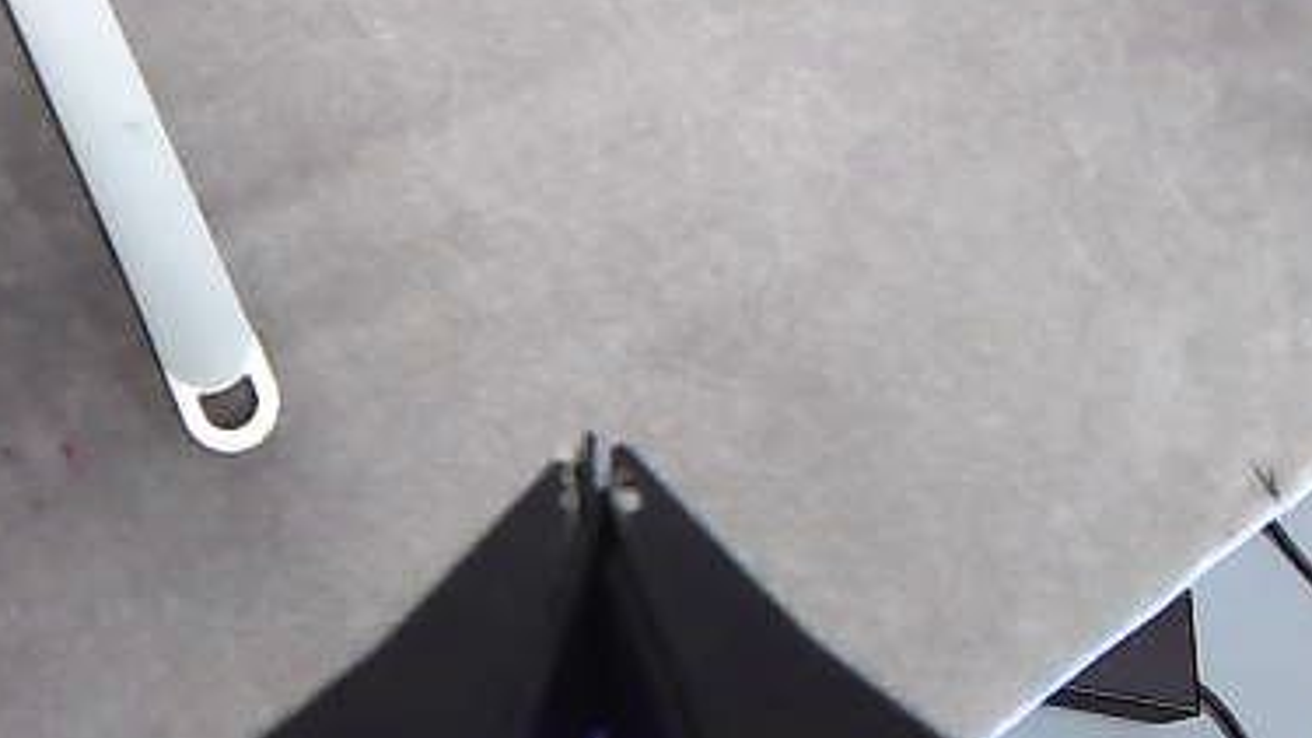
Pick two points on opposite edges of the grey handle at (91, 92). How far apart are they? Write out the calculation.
Actual span: about 1.8 cm
Endpoints: (55, 109), (138, 72)
Span in pixels = sqrt((138 - 55)^2 + (109 - 72)^2) = 91 px
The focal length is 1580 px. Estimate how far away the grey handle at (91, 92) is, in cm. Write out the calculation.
Distance = focal length * actual span / span in pixels = 1580 * 1.8 / 91 = 31.3 cm
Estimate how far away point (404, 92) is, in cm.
36.6
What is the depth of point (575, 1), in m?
0.39
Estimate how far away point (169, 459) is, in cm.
31.5
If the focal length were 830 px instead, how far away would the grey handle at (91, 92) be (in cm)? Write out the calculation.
Distance = focal length * actual span / span in pixels = 830 * 1.8 / 91 = 16.4 cm
